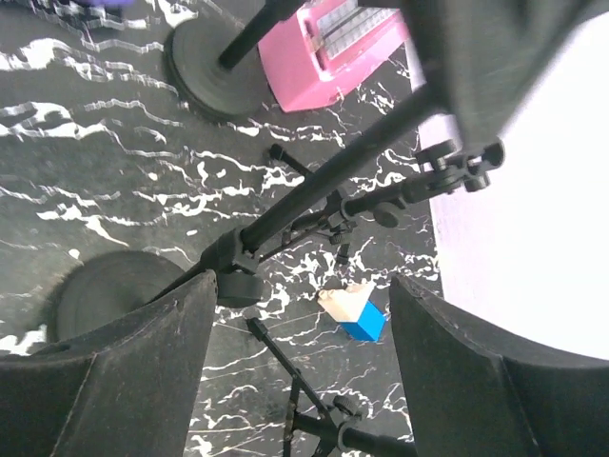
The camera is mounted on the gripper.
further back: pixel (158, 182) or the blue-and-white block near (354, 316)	The blue-and-white block near (354, 316).
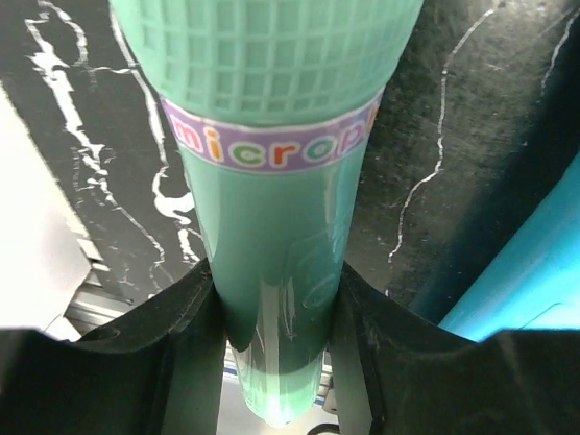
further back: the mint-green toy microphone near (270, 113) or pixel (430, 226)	Pixel (430, 226).
